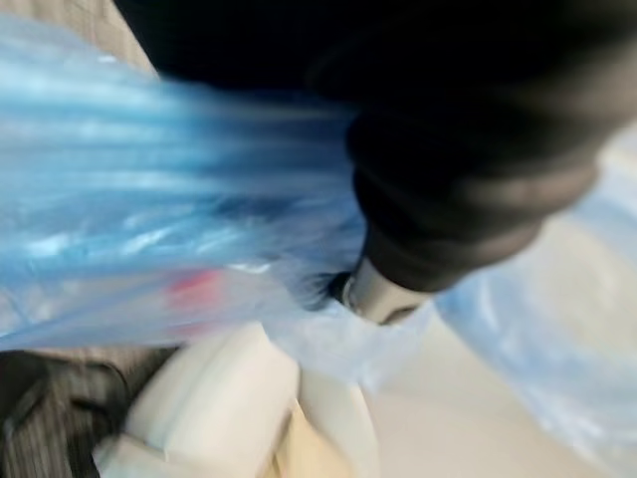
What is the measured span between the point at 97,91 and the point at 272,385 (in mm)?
886

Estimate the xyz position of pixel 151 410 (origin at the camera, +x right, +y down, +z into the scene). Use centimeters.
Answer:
(-43.1, 38.1, 77.6)

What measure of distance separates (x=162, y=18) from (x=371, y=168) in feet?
0.17

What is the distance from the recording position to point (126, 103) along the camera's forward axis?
0.08 metres

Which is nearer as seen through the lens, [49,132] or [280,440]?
[49,132]

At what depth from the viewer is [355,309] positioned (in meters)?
0.11

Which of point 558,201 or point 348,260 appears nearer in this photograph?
point 558,201

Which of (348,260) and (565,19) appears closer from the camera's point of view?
(565,19)

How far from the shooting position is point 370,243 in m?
0.08

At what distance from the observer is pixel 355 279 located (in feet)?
0.33

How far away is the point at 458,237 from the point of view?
0.06 metres

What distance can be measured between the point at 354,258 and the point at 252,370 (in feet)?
2.73

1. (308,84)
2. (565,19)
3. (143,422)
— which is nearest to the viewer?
(565,19)

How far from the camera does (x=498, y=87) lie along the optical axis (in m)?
0.04

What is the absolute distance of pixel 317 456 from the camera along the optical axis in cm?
91.6

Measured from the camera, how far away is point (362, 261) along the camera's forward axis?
91 mm

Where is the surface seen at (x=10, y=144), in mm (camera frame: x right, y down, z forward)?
(-85, -30, 83)

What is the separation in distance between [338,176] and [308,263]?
0.03 m

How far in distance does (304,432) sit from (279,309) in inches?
38.08

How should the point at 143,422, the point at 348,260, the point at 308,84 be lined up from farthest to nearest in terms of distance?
the point at 143,422 > the point at 348,260 > the point at 308,84

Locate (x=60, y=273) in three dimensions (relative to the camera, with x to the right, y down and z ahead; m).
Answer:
(-0.094, 0.006, 0.110)

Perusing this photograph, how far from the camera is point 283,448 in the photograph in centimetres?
89.1
